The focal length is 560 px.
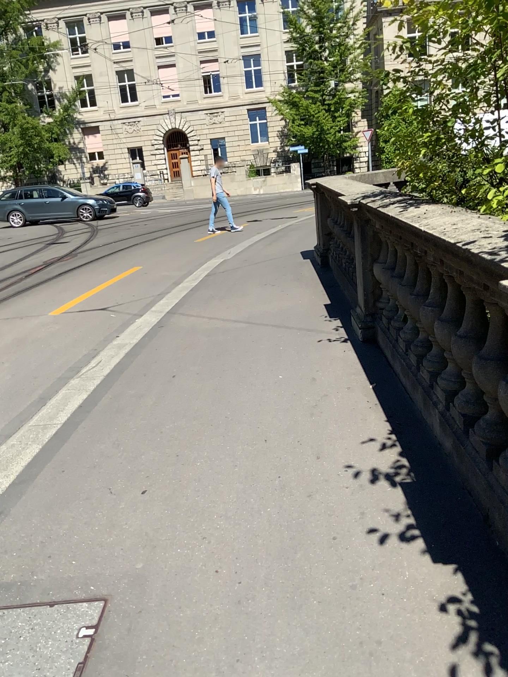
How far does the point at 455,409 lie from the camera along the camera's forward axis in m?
2.47

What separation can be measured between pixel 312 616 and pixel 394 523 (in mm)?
551

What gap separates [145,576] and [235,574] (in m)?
0.34

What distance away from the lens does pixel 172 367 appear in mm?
4297

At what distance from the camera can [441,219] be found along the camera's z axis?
2.37 m

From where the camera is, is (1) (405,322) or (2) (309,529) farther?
(1) (405,322)

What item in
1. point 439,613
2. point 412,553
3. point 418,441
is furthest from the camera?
point 418,441

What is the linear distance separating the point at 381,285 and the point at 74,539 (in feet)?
8.80

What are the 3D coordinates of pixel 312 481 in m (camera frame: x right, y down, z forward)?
(0.26, 0.66, 2.55)

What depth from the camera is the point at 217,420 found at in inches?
129

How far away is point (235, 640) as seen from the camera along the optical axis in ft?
5.76

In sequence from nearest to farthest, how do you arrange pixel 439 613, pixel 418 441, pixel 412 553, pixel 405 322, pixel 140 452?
pixel 439 613
pixel 412 553
pixel 418 441
pixel 140 452
pixel 405 322

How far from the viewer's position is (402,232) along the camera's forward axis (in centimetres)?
321

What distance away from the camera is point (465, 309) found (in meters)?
2.31

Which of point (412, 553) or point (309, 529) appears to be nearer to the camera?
point (412, 553)

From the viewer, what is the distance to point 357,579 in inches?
76.2

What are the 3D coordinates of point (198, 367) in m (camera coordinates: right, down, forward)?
(-0.42, 0.23, 4.21)

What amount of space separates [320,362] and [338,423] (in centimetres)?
99

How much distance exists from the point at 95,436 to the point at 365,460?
1.57 metres

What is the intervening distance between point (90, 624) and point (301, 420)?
1581 millimetres

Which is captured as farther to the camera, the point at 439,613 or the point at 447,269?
the point at 447,269

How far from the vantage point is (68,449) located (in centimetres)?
314

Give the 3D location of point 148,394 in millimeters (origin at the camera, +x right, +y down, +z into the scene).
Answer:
(-729, 393, 3842)
